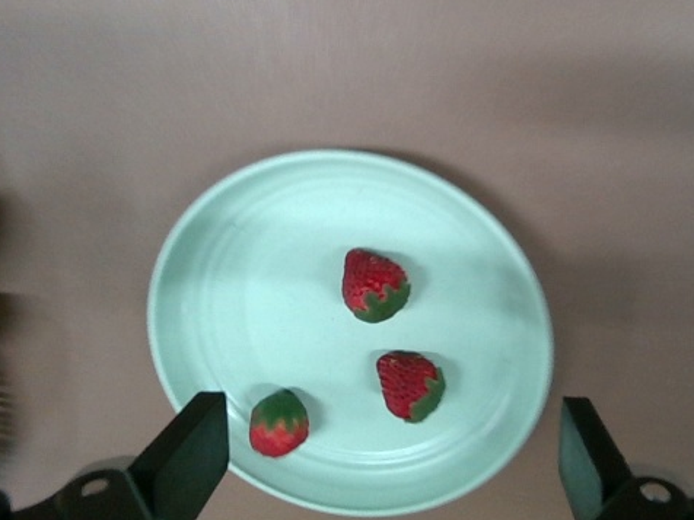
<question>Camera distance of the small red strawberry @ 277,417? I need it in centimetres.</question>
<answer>Looks like 29.1 centimetres.</answer>
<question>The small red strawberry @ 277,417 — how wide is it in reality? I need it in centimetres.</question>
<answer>It's about 3.1 centimetres across.</answer>
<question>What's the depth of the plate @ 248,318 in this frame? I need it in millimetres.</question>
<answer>About 299 millimetres.</answer>
